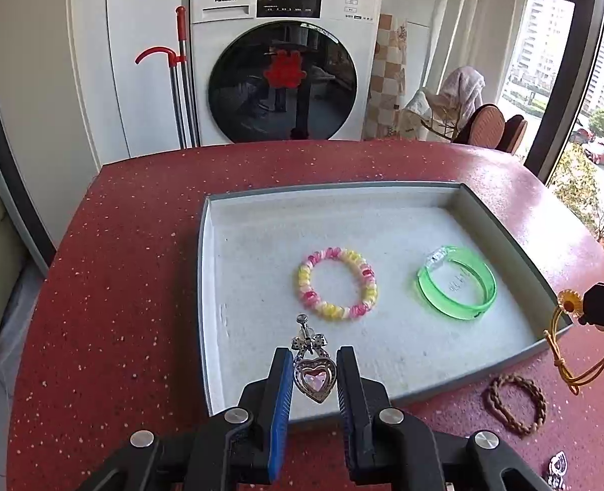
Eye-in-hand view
need distance the point at (412, 63) to the point at (457, 218)
I need it in inches. Answer: 41.9
need distance the point at (446, 192) to the point at (424, 50)
I need it in inches. Answer: 42.8
need distance the point at (161, 72) to the point at (511, 306)
I need it in inches. Answer: 41.7
Which is nearer to the camera, would you say: the point at (313, 286) or the point at (412, 63)? Answer: point at (313, 286)
i need the depth for the point at (424, 50)
I need it in inches. Answer: 40.7
How much larger is the depth of the point at (161, 72) than that of the point at (457, 218)? I need it in inches. Answer: 18.9
